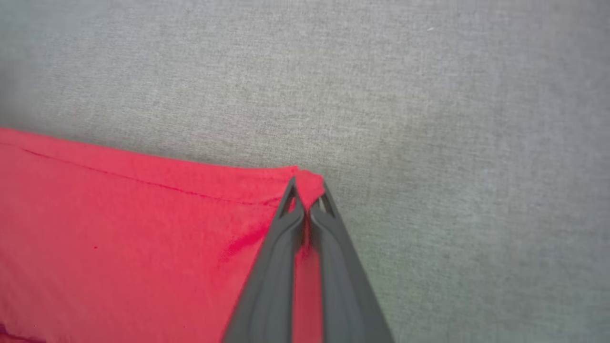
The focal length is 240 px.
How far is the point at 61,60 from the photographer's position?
19.1 cm

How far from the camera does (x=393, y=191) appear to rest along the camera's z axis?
5.13 inches

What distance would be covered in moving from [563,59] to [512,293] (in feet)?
0.457

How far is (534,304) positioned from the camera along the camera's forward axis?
4.46 inches

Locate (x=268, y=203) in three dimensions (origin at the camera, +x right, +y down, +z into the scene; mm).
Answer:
(-21, 20, 137)

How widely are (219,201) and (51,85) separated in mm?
190

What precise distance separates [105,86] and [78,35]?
0.070 metres

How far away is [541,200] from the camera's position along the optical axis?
11.9 centimetres

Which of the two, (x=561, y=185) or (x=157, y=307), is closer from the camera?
(x=561, y=185)

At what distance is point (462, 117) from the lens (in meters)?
0.132

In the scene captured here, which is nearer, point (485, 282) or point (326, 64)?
point (485, 282)

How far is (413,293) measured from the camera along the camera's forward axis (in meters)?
0.122

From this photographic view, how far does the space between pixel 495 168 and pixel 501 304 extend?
7.1cm

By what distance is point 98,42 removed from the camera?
0.612 feet

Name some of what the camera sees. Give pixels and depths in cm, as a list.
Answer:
- garment (143, 228): 15.2 cm

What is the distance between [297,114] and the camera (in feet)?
0.480

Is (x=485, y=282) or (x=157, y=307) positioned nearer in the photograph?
(x=485, y=282)

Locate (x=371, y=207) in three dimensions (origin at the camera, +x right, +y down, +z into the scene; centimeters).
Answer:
(3.8, 2.2, 13.1)
